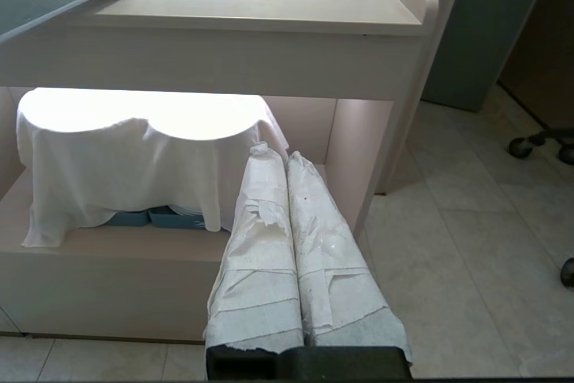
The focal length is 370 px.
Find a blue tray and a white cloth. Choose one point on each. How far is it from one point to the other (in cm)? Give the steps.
Blue tray: at (124, 217), depth ≈ 86.1 cm
White cloth: at (127, 150), depth ≈ 75.6 cm
Offset in the image plane ≈ 15.0 cm
Depth offset = 86.1 - 75.6 = 10.5 cm
Distance = sqrt(offset in the image plane^2 + depth offset^2) = sqrt(15.0^2 + 10.5^2) = 18.3 cm
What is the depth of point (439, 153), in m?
1.759
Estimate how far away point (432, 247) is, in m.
1.359
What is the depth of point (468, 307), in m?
1.194
